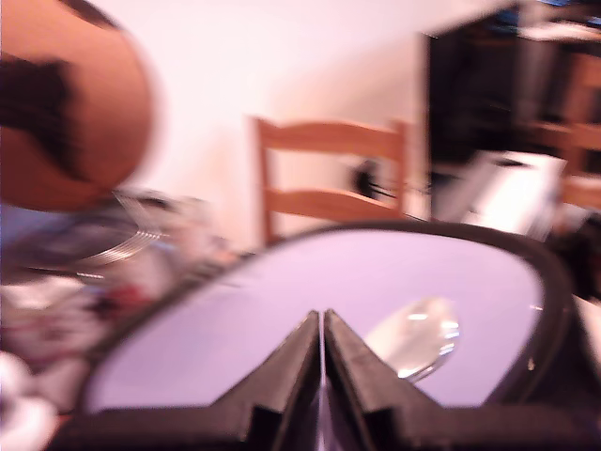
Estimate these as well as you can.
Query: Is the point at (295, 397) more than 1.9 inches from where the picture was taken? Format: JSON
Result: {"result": true}
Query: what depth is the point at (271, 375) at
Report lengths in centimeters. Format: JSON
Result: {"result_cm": 9.0}
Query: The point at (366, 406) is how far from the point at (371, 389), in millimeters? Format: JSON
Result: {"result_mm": 7}
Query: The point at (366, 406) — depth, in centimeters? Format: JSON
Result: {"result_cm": 7.7}
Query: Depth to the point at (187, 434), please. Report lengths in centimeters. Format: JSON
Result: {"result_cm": 5.4}
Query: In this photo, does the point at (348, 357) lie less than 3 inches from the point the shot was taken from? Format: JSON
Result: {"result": false}
